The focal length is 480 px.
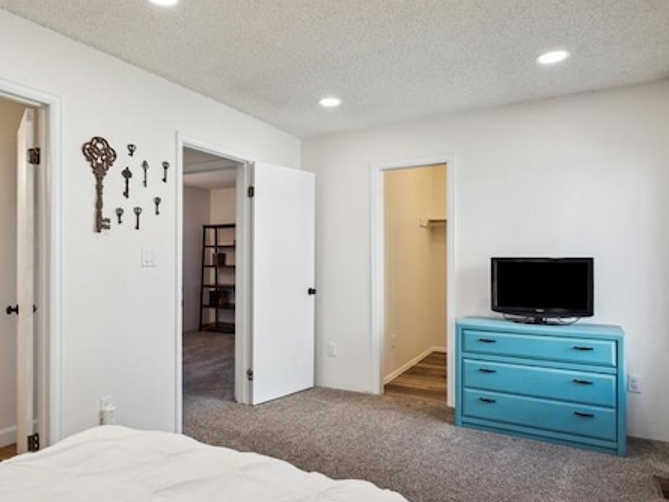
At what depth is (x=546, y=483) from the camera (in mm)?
2718

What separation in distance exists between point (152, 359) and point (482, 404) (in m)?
2.37

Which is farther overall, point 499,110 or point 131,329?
point 499,110

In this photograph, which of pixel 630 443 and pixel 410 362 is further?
pixel 410 362

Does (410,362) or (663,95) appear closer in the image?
(663,95)

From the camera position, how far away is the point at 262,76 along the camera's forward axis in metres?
3.23

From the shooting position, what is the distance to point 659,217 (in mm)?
3509

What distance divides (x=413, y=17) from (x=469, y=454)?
8.49ft

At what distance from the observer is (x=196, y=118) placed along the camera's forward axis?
3513 mm

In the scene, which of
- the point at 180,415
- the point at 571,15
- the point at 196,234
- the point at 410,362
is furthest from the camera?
the point at 196,234

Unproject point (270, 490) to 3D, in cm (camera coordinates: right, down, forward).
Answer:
(-18, 66, 129)

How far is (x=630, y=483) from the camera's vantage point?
2.75 m

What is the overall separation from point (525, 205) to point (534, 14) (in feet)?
5.63

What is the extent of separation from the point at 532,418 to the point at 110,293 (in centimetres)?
293

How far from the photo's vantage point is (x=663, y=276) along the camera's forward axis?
3.48 meters

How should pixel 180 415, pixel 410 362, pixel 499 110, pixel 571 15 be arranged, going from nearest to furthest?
pixel 571 15
pixel 180 415
pixel 499 110
pixel 410 362

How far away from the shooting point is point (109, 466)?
55.5 inches

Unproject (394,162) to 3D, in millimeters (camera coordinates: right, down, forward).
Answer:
(532, -813, 4439)

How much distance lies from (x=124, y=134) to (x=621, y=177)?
3.45 meters

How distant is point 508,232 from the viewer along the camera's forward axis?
3958 mm

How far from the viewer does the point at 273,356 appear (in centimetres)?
418

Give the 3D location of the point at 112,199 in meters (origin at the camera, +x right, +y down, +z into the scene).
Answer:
(-1.36, -0.31, 2.81)

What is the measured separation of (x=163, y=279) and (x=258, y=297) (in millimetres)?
1049
